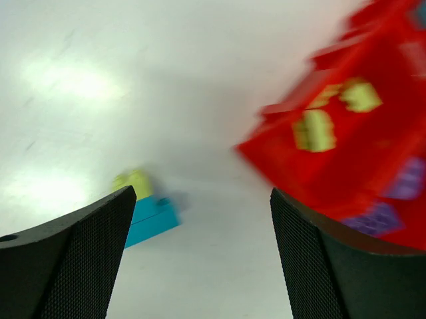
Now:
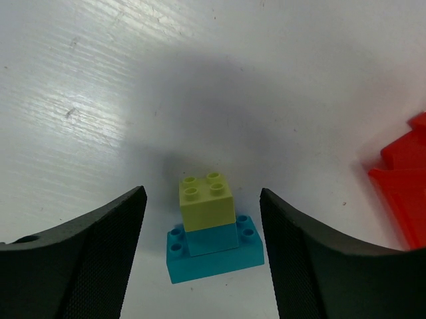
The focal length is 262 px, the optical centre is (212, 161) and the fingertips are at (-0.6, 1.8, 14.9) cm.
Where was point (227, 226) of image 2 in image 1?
[146, 199]
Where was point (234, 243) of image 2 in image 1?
[152, 211]
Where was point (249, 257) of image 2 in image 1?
[164, 220]
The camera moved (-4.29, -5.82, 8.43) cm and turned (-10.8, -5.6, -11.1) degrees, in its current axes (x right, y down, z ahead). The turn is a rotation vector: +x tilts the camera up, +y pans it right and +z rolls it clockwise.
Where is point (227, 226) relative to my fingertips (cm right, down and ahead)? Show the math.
Match in image 1: (146, 199)
Lens distortion: small
Corrected for the turn = (146, 199) rotated by (10.8, 5.6, 11.1) degrees = (172, 139)
Shift in y = 139 - 226 = -87 px
Pixels from centre = 139 - 161 = -22 px
Depth = (focal length * move down - pixels from centre * move ahead) / shift = (262 * (-5.82) - (-22) * 8.43) / (-87) = (-1524.84 - (-185.46)) / (-87) = -1339.38 / (-87) = 15.4 cm
Right of the camera = (x - centre x) * depth / focal length = (227 - 212) * 15.4 / 262 = 0.9 cm
Down from the camera = (y - centre y) * depth / focal length = (226 - 161) * 15.4 / 262 = 3.8 cm
From the fingertips = (right, down, depth) - fingertips = (0.9, 3.8, 15.4) - (-0.6, 1.8, 14.9) = (1.5, 2.0, 0.5) cm
Is that point where the fingertips would close? maybe
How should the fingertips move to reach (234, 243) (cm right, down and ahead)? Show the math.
Match in image 1: (152, 211)
Lens distortion: small
Corrected for the turn = (152, 211) rotated by (10.8, 5.6, 11.1) degrees = (176, 151)
Shift in y = 151 - 243 = -92 px
Pixels from centre = 151 - 161 = -10 px
Depth = (focal length * move down - pixels from centre * move ahead) / shift = (262 * (-5.82) - (-10) * 8.43) / (-92) = (-1524.84 - (-84.3)) / (-92) = -1440.54 / (-92) = 15.7 cm
Right of the camera = (x - centre x) * depth / focal length = (234 - 212) * 15.7 / 262 = 1.3 cm
Down from the camera = (y - centre y) * depth / focal length = (243 - 161) * 15.7 / 262 = 4.9 cm
From the fingertips = (right, down, depth) - fingertips = (1.3, 4.9, 15.7) - (-0.6, 1.8, 14.9) = (1.9, 3.1, 0.8) cm
Is that point where the fingertips would close? no
